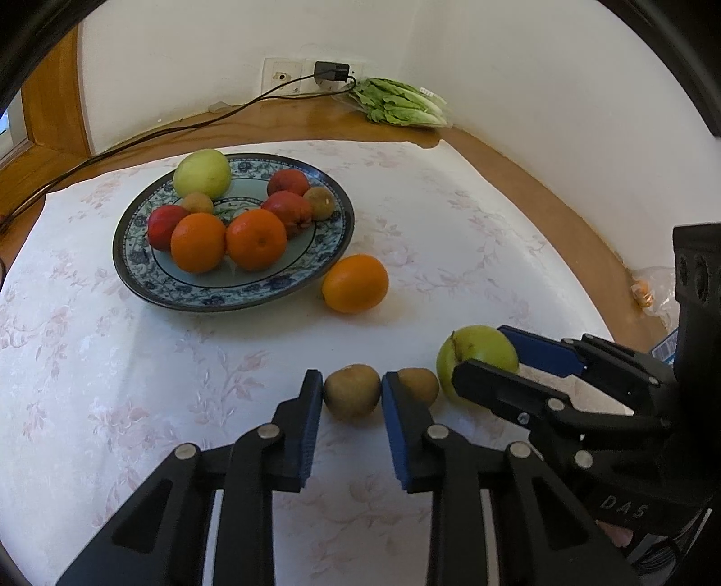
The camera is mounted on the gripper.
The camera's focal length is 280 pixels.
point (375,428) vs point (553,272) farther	point (553,272)
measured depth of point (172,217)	5.3 inches
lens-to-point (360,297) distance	5.7 inches
